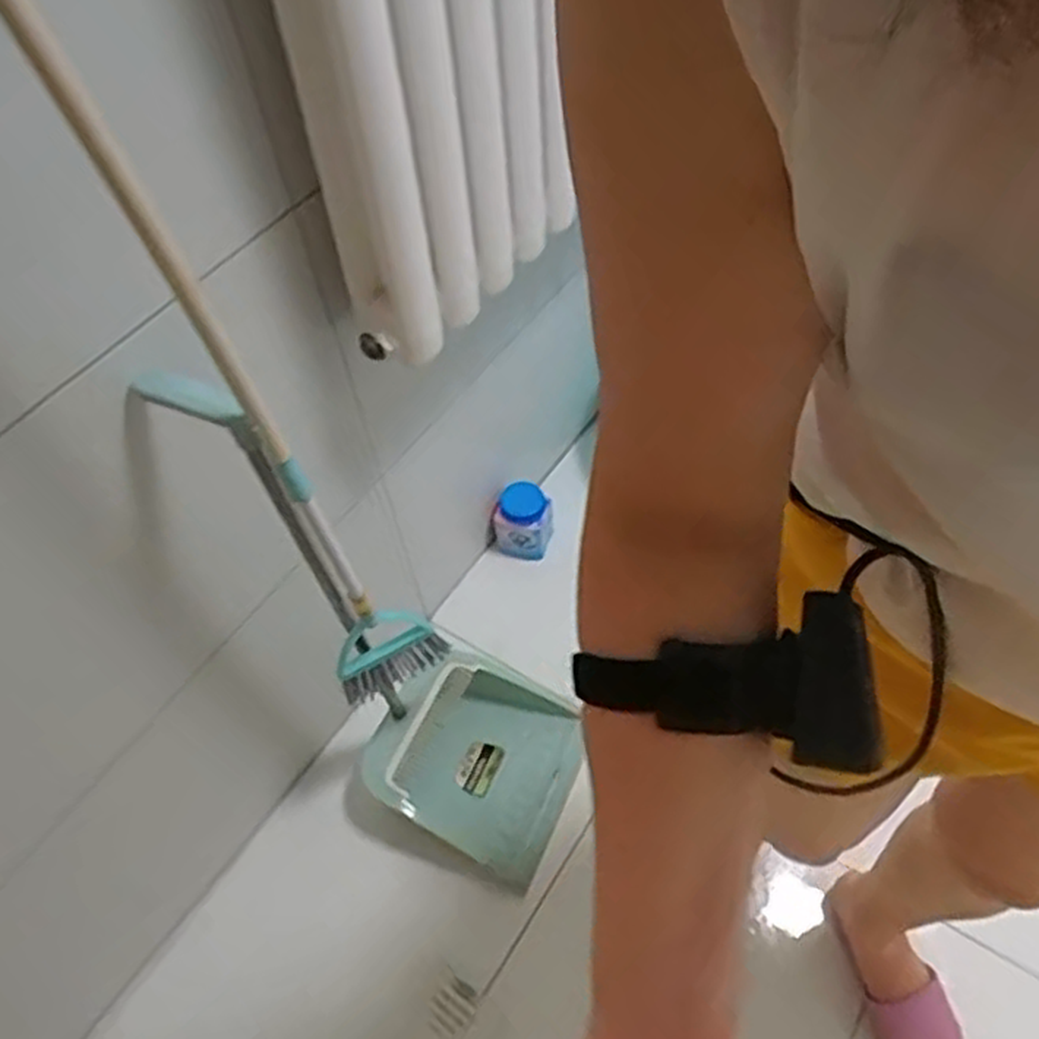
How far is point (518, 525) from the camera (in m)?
1.40
